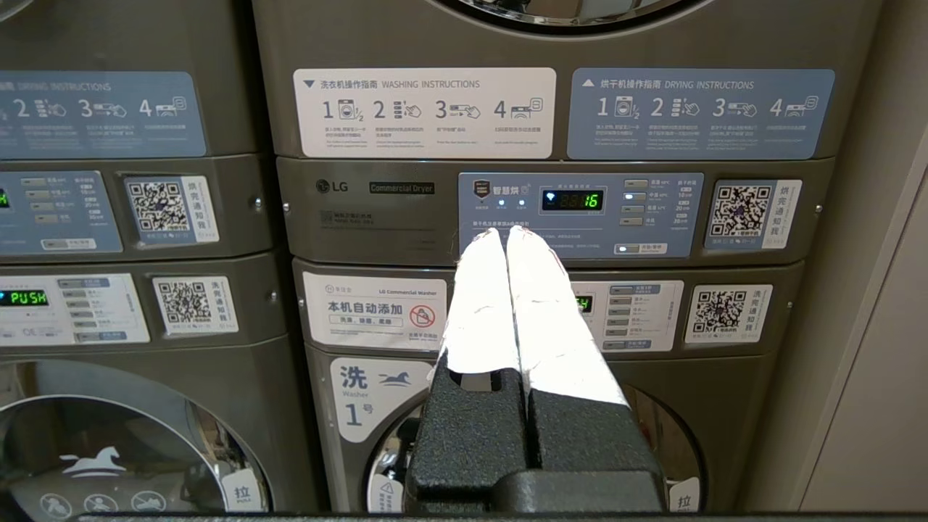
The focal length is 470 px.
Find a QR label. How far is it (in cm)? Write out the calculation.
Position in the image: (194, 298)
Edges: (159, 306), (233, 304)
Size in pixels = √((233 - 159)² + (306 - 304)²) = 74 px
Actual size ≈ 9.7 cm
Depth = focal length × actual size / size in pixels = 470 × 9.7 / 74 = 61.6 cm
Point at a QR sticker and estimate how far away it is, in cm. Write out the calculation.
Position in the image: (742, 200)
Edges: (740, 185), (740, 236)
Size in pixels = 236 - 185 = 51 px
Actual size ≈ 6.2 cm
Depth = focal length × actual size / size in pixels = 470 × 6.2 / 51 = 57.1 cm
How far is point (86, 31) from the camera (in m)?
0.505
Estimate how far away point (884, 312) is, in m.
0.623
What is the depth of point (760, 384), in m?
0.678
